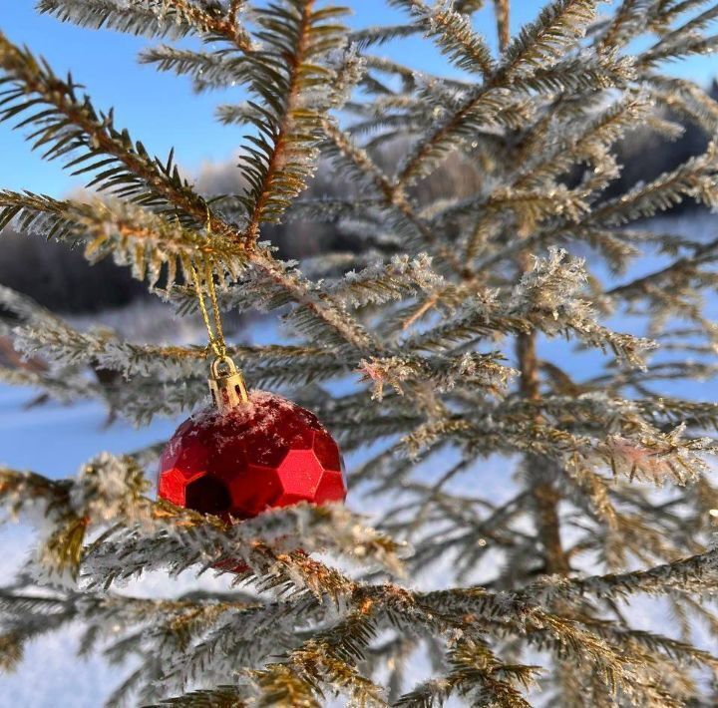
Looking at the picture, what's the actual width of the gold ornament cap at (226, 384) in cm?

1.1 cm.

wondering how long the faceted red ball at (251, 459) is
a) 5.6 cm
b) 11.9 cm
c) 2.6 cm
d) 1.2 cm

a)

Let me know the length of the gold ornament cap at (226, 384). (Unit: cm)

1.7 cm.

